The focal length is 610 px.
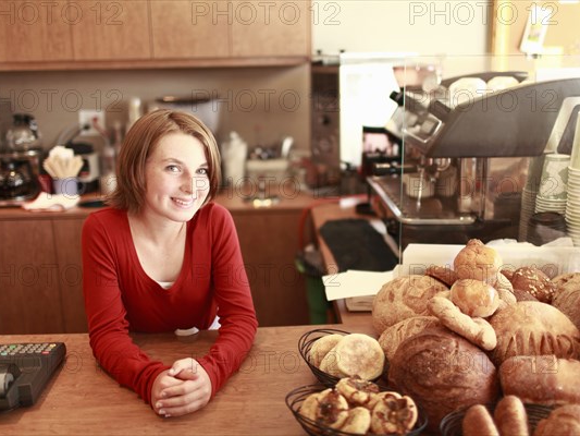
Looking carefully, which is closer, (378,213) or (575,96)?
(575,96)

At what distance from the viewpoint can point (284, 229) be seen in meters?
2.80

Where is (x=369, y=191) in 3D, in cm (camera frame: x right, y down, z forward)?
(35, -12, 266)

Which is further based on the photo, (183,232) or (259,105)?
(259,105)

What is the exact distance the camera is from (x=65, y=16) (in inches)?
110

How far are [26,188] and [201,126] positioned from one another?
5.90ft

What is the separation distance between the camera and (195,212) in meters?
1.39

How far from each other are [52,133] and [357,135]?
5.33 ft

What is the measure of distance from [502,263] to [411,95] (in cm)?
75

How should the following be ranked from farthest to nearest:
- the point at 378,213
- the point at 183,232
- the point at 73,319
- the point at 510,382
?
the point at 73,319 > the point at 378,213 > the point at 183,232 > the point at 510,382

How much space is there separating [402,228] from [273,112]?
169 centimetres

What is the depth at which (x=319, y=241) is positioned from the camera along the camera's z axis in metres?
2.35

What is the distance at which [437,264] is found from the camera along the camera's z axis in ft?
4.66

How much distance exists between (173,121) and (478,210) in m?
0.84

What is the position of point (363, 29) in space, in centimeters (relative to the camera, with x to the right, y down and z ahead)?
(36, -92, 298)

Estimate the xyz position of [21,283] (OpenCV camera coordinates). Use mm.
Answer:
(-1237, 303, 2812)

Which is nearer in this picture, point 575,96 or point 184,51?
point 575,96

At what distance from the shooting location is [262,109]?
3.21m

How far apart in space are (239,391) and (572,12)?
2351 millimetres

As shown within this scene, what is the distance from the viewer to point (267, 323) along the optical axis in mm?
2912

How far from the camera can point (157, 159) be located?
135 centimetres

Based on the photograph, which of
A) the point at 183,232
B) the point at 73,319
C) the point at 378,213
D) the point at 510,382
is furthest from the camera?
the point at 73,319

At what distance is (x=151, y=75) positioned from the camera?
10.3 feet
